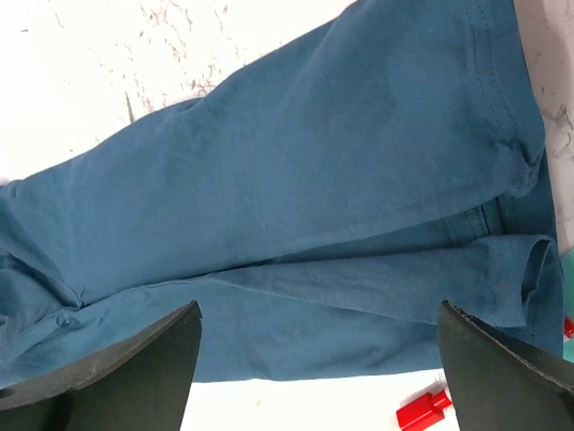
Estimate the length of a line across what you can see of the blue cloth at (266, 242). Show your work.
Actual size ≈ 20.6 cm
Edge pixels: (253, 63), (276, 378)
Apparent size = √((276 − 253)² + (378 − 63)²) = 316 px
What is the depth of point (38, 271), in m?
0.45
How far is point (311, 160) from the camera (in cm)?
25.5
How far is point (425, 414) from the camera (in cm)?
22.4
